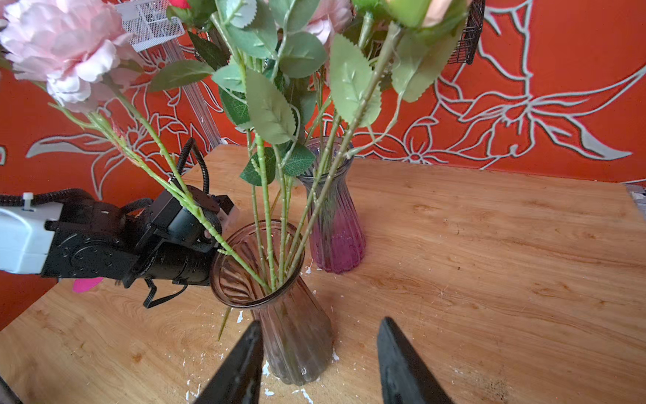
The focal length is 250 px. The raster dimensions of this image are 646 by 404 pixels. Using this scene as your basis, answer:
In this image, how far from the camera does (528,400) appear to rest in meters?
0.310

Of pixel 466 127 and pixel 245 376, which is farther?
pixel 466 127

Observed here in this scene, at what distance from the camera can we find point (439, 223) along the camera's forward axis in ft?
1.681

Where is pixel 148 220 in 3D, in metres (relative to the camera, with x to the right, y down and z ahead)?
(-0.184, 0.017, 0.261)

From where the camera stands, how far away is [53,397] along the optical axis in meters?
0.406

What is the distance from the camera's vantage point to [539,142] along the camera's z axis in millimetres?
542

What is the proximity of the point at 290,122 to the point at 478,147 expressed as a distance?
1.888 ft

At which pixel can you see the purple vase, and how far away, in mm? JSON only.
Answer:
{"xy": [335, 235], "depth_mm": 423}

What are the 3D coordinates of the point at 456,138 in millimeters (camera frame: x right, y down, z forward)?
(330, -147, 607)

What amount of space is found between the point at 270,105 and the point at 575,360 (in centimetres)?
46.8

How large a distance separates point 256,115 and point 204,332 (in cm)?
41.2

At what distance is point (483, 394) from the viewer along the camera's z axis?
0.321 metres

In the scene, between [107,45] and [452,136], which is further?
[452,136]

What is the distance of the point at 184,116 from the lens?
855 mm

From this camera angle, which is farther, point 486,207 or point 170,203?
point 486,207

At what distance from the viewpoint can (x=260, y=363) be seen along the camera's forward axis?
0.271ft

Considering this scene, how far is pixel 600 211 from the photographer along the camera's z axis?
0.469 m

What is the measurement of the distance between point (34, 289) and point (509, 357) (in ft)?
3.114
